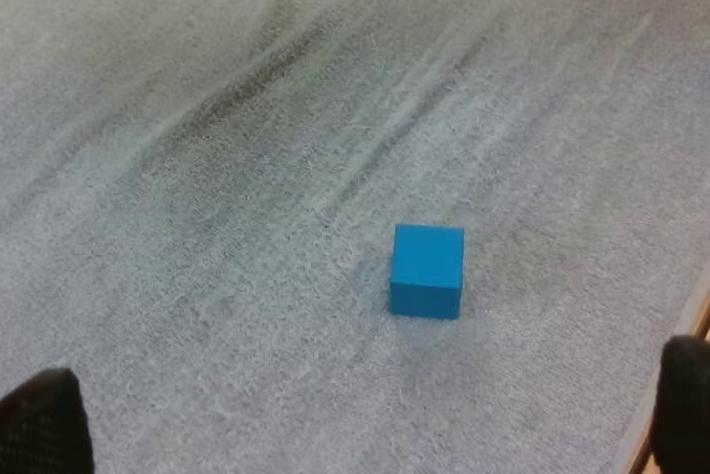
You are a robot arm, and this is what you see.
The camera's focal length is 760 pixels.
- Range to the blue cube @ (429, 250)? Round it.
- About 43 centimeters from the camera.
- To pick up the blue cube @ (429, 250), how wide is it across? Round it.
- Best guess: 4 centimeters.
